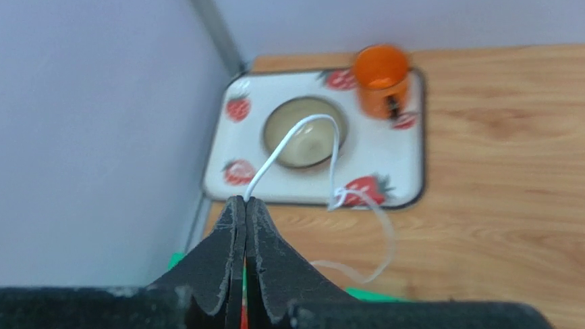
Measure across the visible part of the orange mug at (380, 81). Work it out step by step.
Physical span ≈ 11.4 cm
Edges: (380, 44), (380, 119)
Apparent span = 119 - 44 = 75 px
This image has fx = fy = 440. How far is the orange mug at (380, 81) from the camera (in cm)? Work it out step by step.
Distance = focal length × physical span / apparent span = 440 × 11.4 / 75 = 66.9 cm
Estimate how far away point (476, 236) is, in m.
0.58
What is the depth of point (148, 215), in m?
0.67
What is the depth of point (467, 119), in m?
0.67
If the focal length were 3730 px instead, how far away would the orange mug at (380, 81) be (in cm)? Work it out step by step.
Distance = focal length × physical span / apparent span = 3730 × 11.4 / 75 = 567.0 cm
